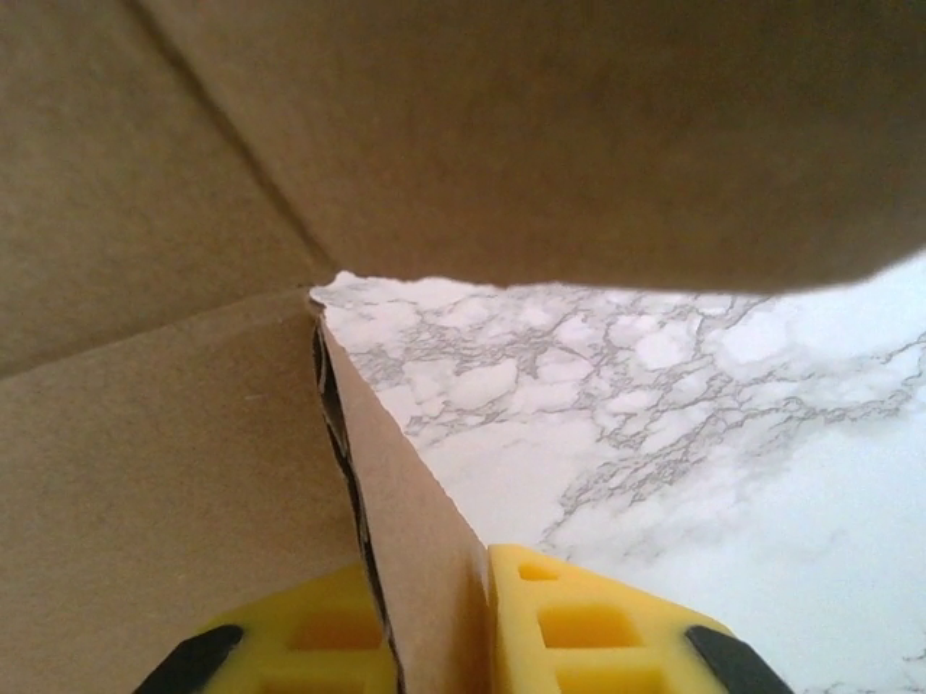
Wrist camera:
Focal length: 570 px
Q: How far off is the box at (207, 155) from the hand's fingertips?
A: 0.071 m
